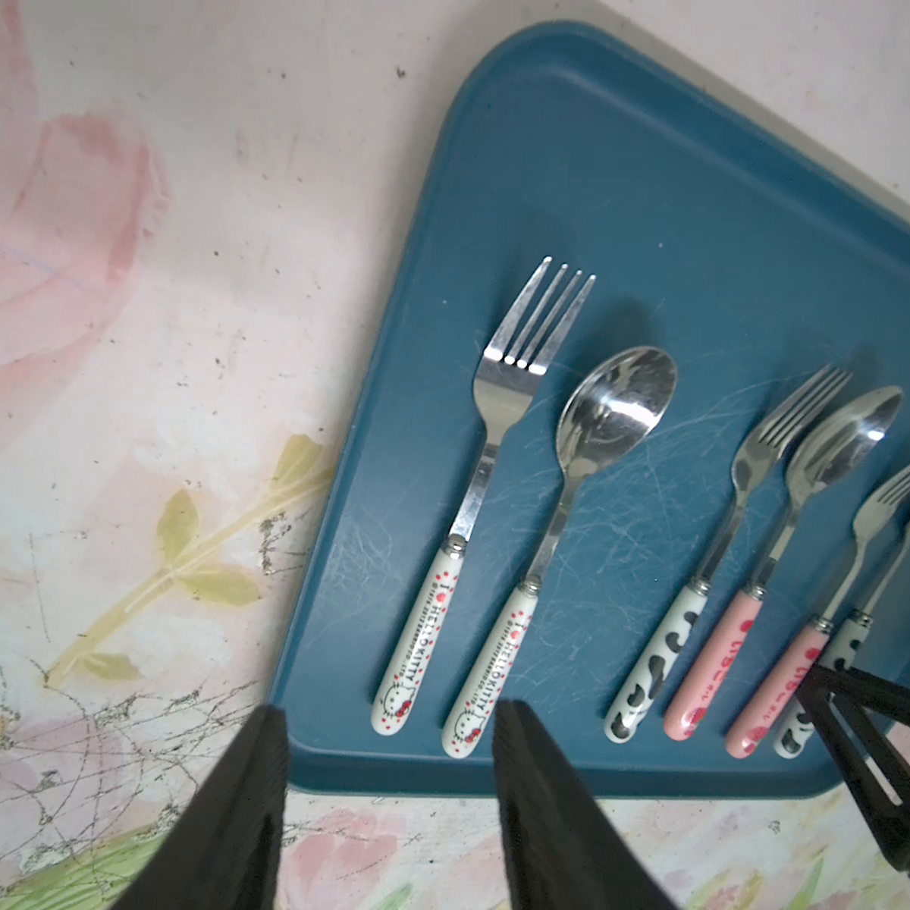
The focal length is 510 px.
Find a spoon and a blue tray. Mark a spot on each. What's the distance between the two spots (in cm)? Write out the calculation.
Spoon: pixel (847, 434), depth ≈ 20.9 cm
Blue tray: pixel (756, 270), depth ≈ 18.4 cm
Difference across the image ≈ 7.8 cm
Depth difference = 20.9 - 18.4 = 2.5 cm
Total distance = √(difference across the image² + depth difference²) = √(7.8² + 2.5²) = 8.2 cm
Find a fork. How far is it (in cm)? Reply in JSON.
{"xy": [751, 728], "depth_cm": 27.8}
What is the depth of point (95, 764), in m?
0.198
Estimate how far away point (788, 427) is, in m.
0.208
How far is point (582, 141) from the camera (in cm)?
15.5
